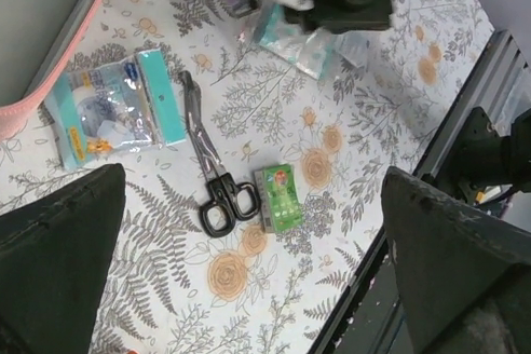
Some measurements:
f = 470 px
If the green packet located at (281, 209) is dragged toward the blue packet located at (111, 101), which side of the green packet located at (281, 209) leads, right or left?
left
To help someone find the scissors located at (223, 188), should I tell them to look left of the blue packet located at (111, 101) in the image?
no
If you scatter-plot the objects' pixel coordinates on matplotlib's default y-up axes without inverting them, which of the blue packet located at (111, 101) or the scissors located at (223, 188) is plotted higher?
the scissors
